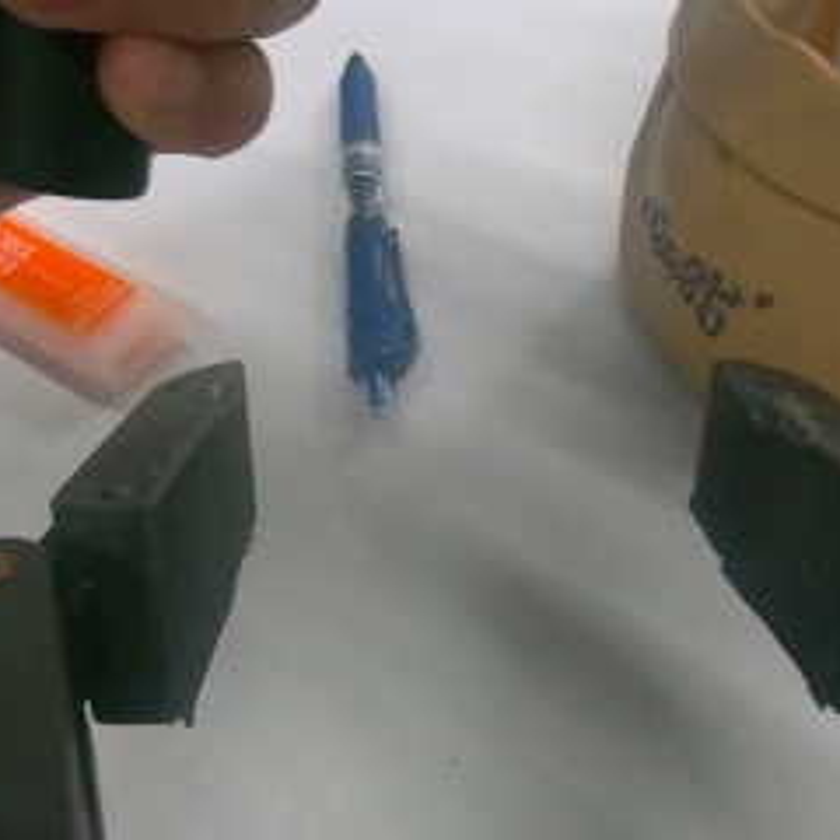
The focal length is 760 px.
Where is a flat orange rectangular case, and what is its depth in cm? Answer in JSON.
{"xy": [33, 299], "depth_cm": 18.1}
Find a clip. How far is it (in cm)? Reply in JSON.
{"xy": [372, 246], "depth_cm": 18.8}
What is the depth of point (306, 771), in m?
0.12
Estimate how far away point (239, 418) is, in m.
0.10
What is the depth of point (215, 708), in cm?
13.3
